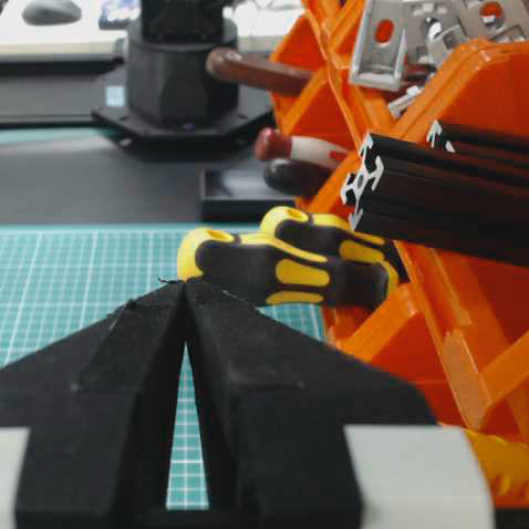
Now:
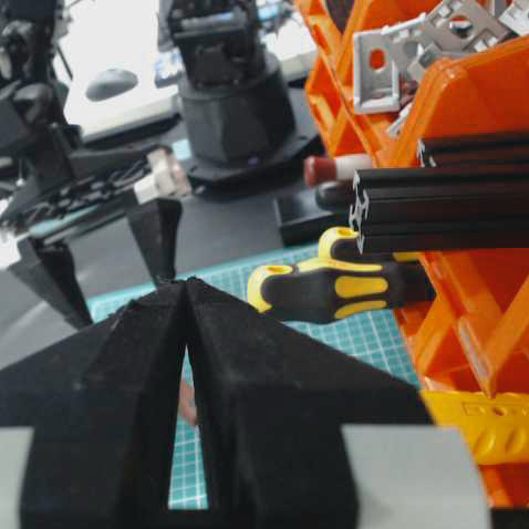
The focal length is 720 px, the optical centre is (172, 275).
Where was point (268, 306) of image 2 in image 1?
[200, 272]
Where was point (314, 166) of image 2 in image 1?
[270, 139]
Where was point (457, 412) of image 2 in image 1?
hidden
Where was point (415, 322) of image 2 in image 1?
[347, 326]
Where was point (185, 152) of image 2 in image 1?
[118, 99]
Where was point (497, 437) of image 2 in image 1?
hidden
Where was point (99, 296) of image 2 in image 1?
out of view
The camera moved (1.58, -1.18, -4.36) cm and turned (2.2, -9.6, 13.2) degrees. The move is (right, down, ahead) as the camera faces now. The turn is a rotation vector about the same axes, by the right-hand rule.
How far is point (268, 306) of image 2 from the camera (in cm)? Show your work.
Match in image 1: (200, 272)
Lens distortion: small
Corrected for the turn = (200, 272) rotated by (-2.2, 9.6, -13.2) degrees = (323, 279)
Parallax in x = 323 − 268 = 55 px
Pixels from centre = 323 − 172 = 151 px
Depth = (focal length × move right − pixels from centre × move ahead) / parallax = (720 × 1.58 − 151 × (-4.36)) / 55 = (1137.6 − (-658.36)) / 55 = 1795.96 / 55 = 32.7 cm
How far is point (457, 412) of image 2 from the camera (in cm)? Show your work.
Match in image 1: hidden, so can't triangulate
Estimated depth ≈ 26.5 cm
